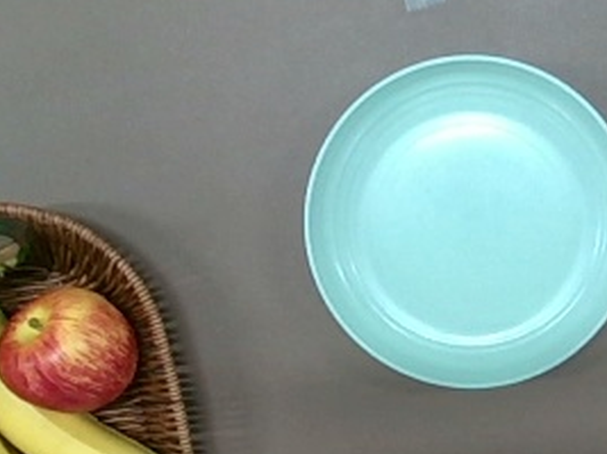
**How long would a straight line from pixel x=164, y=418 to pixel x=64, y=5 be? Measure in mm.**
roughly 265 millimetres

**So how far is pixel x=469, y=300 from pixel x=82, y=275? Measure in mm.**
roughly 242 millimetres

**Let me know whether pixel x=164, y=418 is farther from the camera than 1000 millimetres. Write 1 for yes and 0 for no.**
0

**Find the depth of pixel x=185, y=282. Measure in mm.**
roughly 583 millimetres

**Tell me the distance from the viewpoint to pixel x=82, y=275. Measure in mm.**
roughly 577 millimetres

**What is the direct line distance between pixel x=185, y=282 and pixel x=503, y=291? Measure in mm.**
roughly 204 millimetres

